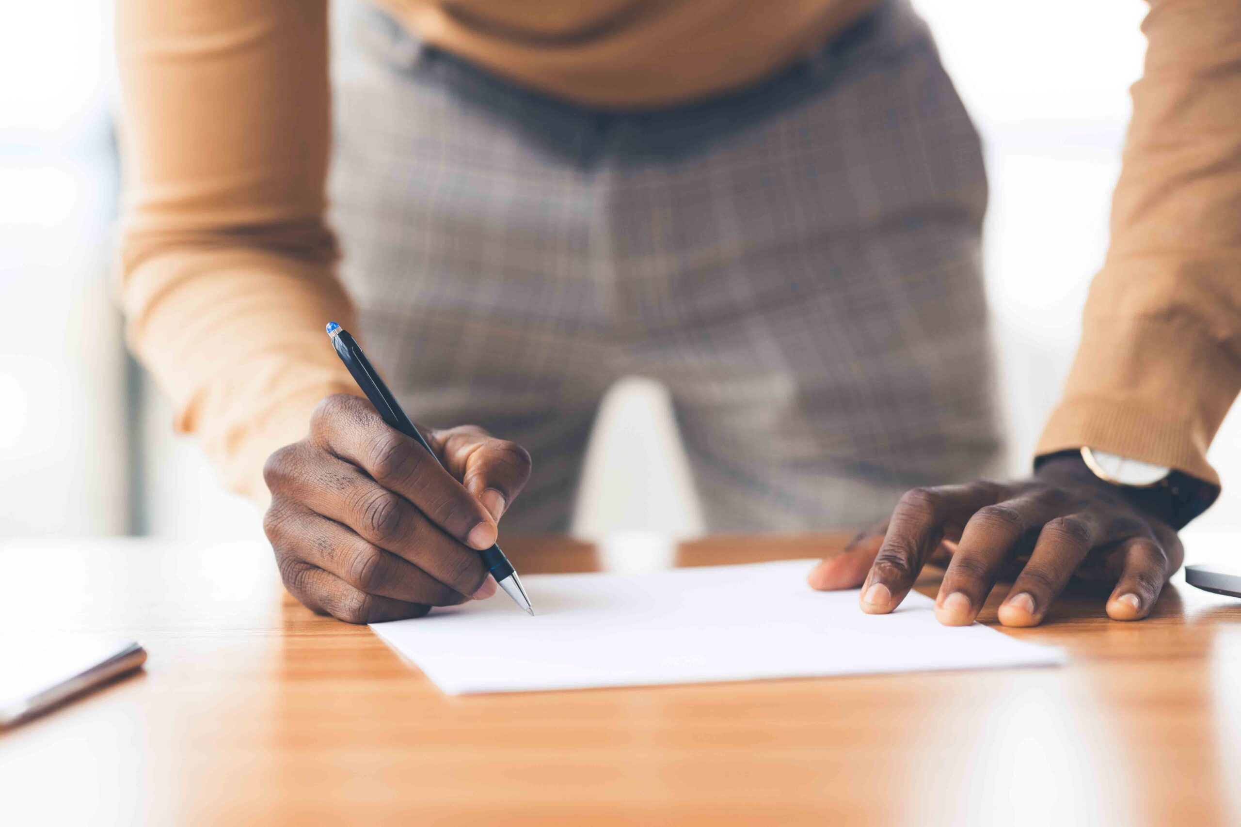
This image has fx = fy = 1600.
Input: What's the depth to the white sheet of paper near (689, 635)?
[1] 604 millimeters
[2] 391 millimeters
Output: 1
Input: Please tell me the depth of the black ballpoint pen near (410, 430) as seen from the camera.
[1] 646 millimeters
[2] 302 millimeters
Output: 1
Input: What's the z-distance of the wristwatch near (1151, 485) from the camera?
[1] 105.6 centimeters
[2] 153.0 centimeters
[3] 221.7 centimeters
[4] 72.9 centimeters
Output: 4
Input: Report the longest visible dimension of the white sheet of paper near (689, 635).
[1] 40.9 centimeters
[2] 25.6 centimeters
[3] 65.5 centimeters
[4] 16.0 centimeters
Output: 2
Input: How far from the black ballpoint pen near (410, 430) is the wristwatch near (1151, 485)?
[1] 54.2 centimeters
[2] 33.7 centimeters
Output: 2
